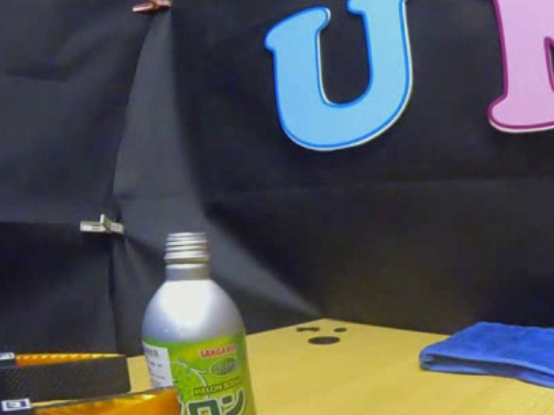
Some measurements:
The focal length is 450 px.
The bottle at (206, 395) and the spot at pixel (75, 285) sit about 92.7 cm from each other.
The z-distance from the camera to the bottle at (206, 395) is 21.3 cm.
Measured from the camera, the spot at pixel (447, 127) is 64.5 cm away.
